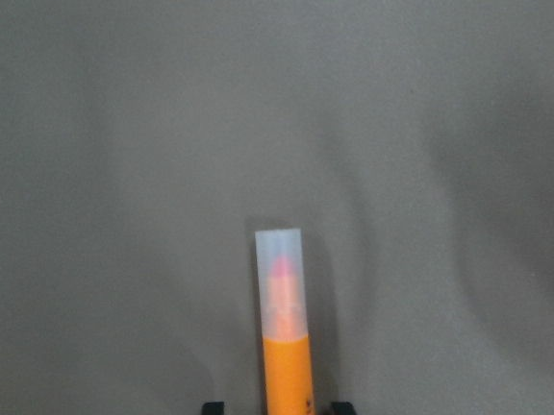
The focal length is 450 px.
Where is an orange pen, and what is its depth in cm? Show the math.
Pixel: (279, 246)
Opposite edges: (261, 324), (306, 321)
Span in the image = sqrt((306 - 261)^2 + (324 - 321)^2) = 45 px
Physical span ≈ 1.5 cm
Depth = focal length * physical span / span in the image = 450 * 1.5 / 45 = 15.0 cm
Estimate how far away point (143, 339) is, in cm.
16.0
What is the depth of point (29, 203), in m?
0.165
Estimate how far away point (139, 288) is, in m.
0.161
